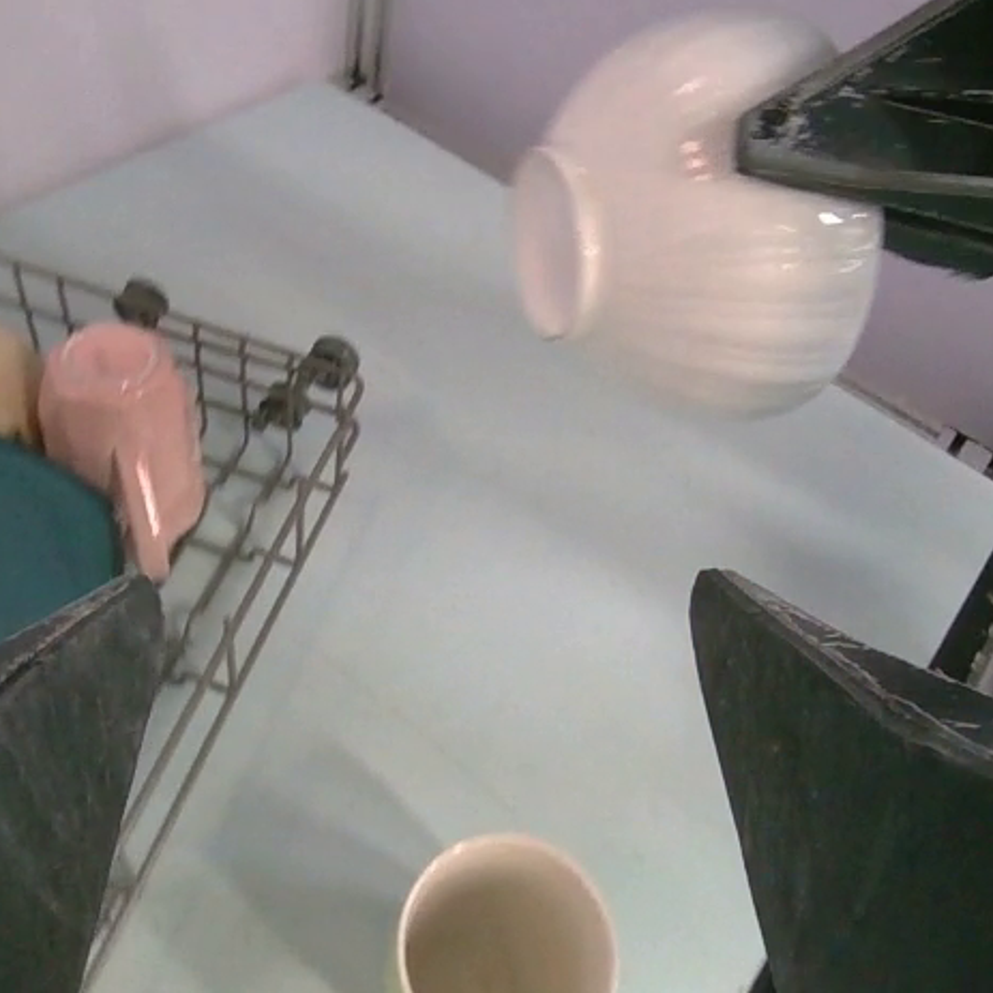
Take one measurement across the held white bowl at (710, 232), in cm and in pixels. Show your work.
Actual size ~ 10.4 cm
Opposite edges: (634, 36), (748, 416)
Apparent size = sqrt((748 - 634)**2 + (416 - 36)**2) = 397 px
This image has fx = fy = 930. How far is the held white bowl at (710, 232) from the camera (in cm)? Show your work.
Distance from the camera = focal length * actual size / apparent size = 930 * 10.4 / 397 = 24.4 cm
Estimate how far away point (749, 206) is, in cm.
21.8
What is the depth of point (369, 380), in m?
0.635
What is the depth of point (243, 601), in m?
0.478
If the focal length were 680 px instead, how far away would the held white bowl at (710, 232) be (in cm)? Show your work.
Distance from the camera = focal length * actual size / apparent size = 680 * 10.4 / 397 = 17.8 cm
